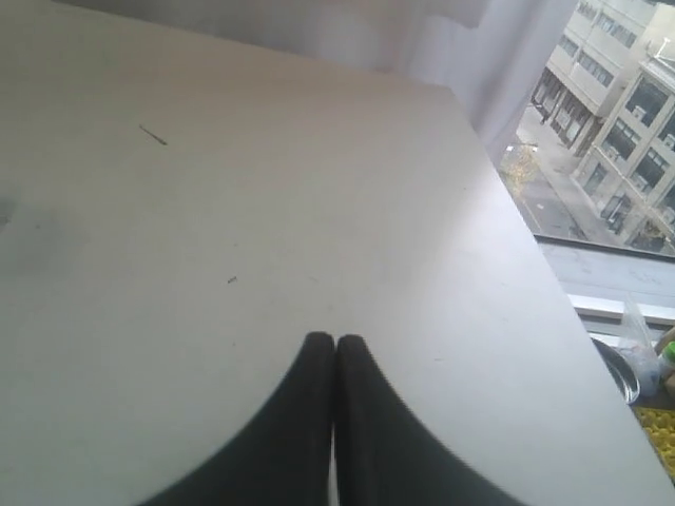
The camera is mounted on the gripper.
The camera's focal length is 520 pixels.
**Based on this photo, what's the distance between the spot at <444, 348> and the spot at <222, 52> (cm)?**
About 43.3 cm

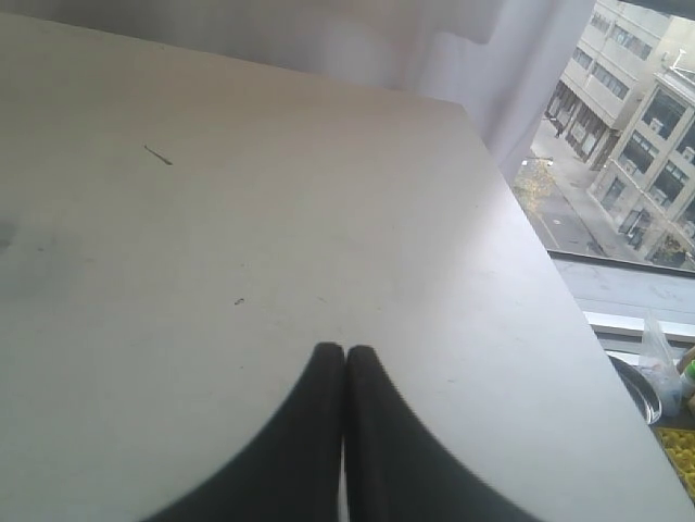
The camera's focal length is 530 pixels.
**Based on this photo, what's the distance between the spot at <573, 30> and the spot at <212, 179> (cm)?**
About 49.0 cm

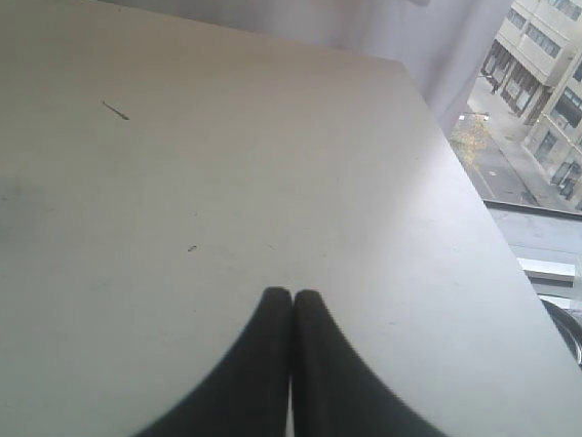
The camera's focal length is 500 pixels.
**Based on this photo, what's the distance between the spot at <97, 27> and the spot at <258, 370> (cm)?**
About 54.0 cm

